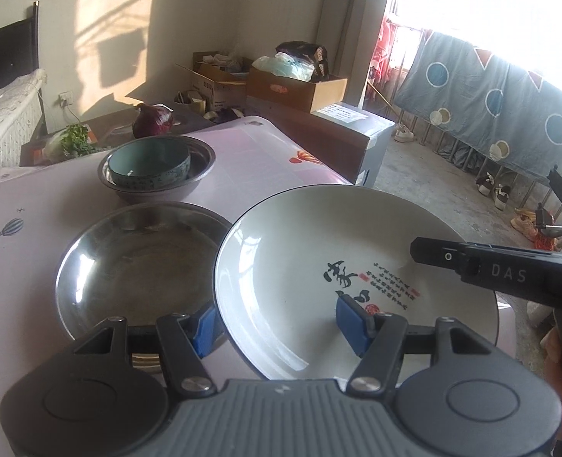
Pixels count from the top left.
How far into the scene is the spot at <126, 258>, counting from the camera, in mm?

269 millimetres

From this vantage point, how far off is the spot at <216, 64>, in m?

1.548 metres

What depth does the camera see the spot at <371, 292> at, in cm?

17.9 centimetres

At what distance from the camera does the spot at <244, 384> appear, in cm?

5.9 centimetres

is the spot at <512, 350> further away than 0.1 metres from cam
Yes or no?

yes

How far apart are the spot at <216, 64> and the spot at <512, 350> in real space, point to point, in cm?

188.2 centimetres

